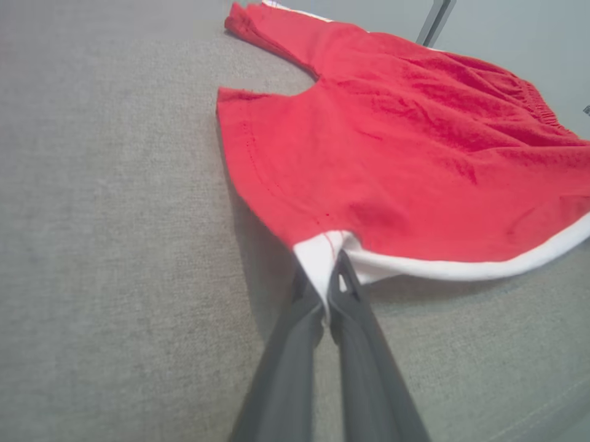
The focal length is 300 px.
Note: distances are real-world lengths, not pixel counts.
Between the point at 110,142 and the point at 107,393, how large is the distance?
0.364ft

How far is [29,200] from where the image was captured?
0.423 ft

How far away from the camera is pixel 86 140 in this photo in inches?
5.96

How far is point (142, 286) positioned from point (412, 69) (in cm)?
26.4

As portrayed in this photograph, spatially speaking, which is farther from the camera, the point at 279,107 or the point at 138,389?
the point at 279,107

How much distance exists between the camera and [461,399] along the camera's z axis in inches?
4.94

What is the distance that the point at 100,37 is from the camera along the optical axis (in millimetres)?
209

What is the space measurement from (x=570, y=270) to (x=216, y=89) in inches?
10.79

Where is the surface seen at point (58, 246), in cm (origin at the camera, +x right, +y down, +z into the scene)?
(-8.9, 1.0, 12.1)

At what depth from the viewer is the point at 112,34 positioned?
21.5 cm

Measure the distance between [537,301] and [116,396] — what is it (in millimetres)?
214

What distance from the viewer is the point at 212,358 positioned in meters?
0.113

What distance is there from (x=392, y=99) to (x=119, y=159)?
18.1 cm

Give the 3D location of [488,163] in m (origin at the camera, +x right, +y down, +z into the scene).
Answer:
(0.136, -0.040, 0.198)

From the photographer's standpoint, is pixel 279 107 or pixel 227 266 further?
pixel 279 107

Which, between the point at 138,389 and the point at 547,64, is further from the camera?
the point at 547,64

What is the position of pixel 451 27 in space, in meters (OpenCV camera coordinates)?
(0.392, -0.491, 0.701)

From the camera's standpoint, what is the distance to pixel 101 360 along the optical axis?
105mm

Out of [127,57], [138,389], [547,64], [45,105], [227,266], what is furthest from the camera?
[547,64]

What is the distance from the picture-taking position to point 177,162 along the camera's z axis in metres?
0.155

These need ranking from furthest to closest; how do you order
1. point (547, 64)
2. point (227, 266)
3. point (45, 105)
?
point (547, 64) > point (45, 105) > point (227, 266)

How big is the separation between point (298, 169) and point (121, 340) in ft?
0.328

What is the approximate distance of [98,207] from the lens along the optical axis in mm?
133
